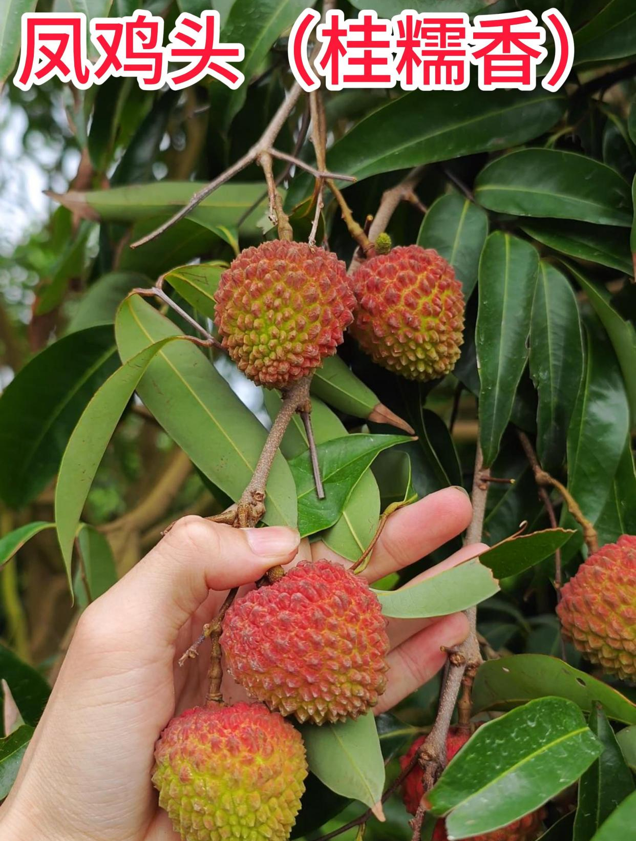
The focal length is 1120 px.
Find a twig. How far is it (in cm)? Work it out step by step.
Location: (235, 166)
Edge pixels: (130, 247), (302, 91)
Size in the image = sqrt((302 - 130)^2 + (247 - 91)^2) = 232 px
Real size ≈ 5.9 cm
Depth = focal length * real size / size in the image = 1120 * 5.9 / 232 = 28.5 cm
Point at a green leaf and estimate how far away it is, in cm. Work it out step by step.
Location: (438, 130)
Edge pixels: (294, 181), (564, 100)
Size in the image = sqrt((564 - 294)^2 + (181 - 100)^2) = 282 px
Real size ≈ 7.8 cm
Depth = focal length * real size / size in the image = 1120 * 7.8 / 282 = 31.0 cm
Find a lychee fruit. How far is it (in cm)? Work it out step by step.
Location: (310, 644)
Edge pixels: (224, 621), (385, 665)
Size in the image = sqrt((385 - 224)^2 + (665 - 621)^2) = 167 px
Real size ≈ 3.5 cm
Depth = focal length * real size / size in the image = 1120 * 3.5 / 167 = 23.5 cm
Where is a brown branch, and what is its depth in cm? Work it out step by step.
Location: (565, 493)
Edge pixels: (517, 429), (595, 551)
Size in the image = sqrt((595 - 517)^2 + (551 - 429)^2) = 145 px
Real size ≈ 3.7 cm
Depth = focal length * real size / size in the image = 1120 * 3.7 / 145 = 28.6 cm
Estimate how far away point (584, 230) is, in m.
0.307
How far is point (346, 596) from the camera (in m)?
0.242
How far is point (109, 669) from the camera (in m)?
0.258
